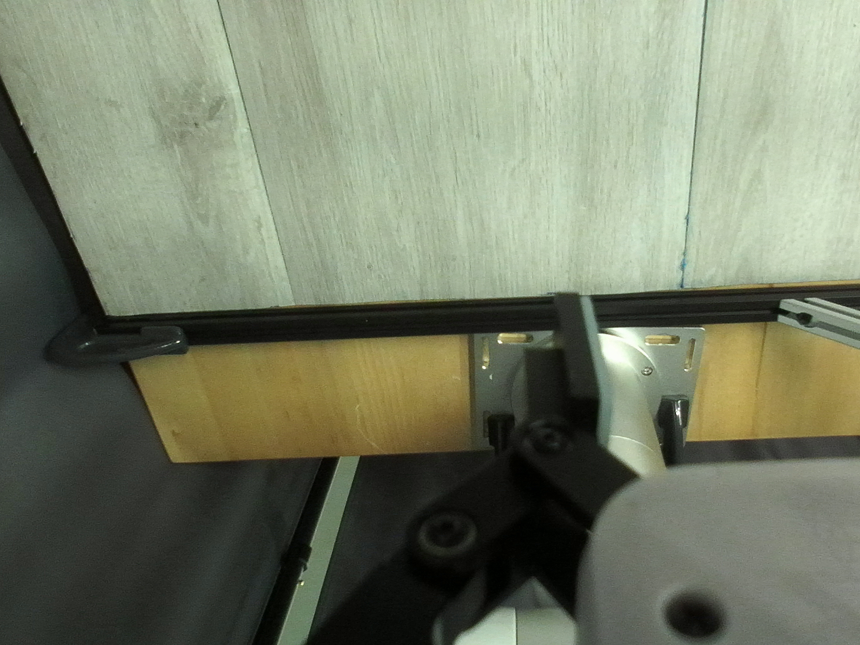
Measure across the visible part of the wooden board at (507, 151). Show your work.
Real size ~ 30.4 cm
Opposite edges: (258, 151), (691, 151)
Size in the image = 691 - 258 = 433 px
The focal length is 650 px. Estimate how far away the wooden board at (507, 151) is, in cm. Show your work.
Depth = focal length * real size / size in the image = 650 * 30.4 / 433 = 45.6 cm
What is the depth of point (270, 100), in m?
0.438
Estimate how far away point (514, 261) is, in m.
0.496
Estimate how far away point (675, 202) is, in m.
0.470
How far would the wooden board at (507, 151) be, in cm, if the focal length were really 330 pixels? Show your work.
Depth = focal length * real size / size in the image = 330 * 30.4 / 433 = 23.2 cm
